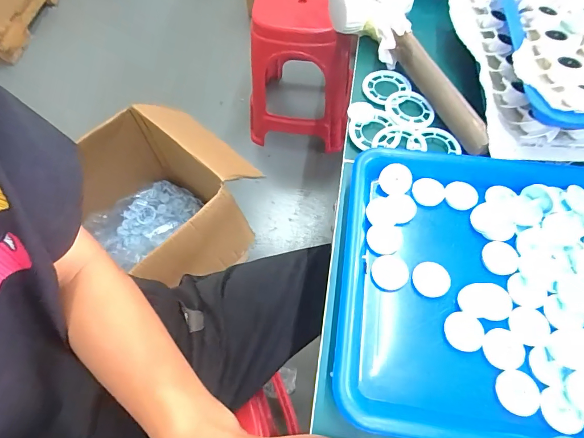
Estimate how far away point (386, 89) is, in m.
0.430
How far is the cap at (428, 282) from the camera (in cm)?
31.8
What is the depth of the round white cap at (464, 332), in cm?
29.9
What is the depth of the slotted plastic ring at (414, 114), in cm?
41.1
